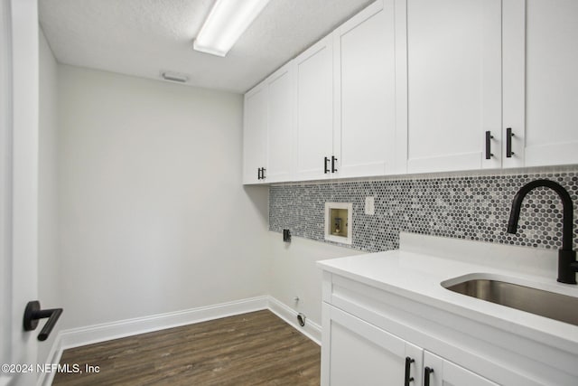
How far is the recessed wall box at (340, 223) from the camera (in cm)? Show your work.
Opposite edges: (338, 202), (338, 242)
Real size ≈ 33.1 cm
Size in pixels = 242 − 202 = 40 px
Focal length ≈ 300 px
Depth = focal length × real size ÷ size in pixels = 300 × 33.1 ÷ 40 = 248.2 cm
